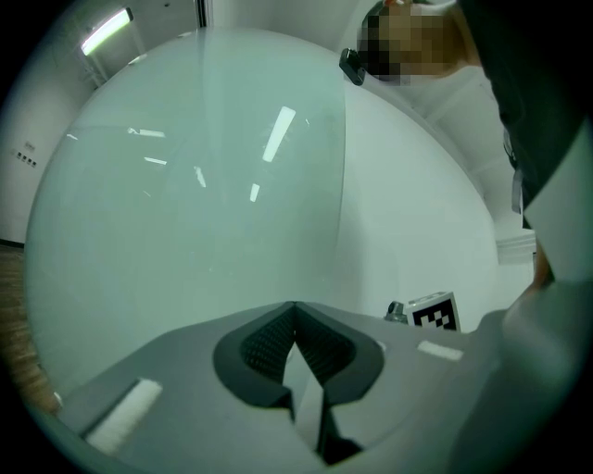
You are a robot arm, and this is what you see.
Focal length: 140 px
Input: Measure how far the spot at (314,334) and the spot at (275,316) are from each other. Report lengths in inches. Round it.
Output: 1 in
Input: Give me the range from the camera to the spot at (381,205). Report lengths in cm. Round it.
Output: 35 cm
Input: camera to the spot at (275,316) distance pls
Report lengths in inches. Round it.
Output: 3 in
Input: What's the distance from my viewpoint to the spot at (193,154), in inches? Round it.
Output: 11 in
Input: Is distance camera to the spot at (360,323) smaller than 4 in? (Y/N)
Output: Y
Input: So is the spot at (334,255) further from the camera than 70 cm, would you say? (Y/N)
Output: N
